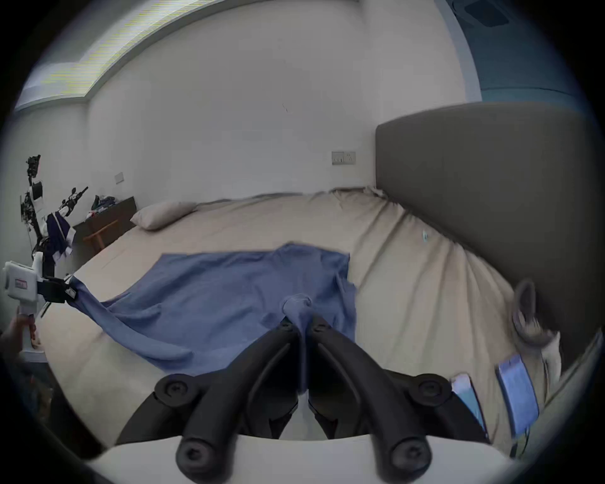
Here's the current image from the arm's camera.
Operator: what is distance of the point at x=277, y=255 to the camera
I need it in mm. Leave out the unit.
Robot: 478
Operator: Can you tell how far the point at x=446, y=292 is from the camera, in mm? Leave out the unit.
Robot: 306
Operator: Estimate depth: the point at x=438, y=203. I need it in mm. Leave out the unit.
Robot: 575
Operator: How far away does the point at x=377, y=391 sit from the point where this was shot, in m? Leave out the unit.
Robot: 0.043
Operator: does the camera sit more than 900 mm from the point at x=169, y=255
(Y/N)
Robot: N
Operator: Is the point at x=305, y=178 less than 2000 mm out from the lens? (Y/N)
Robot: Y
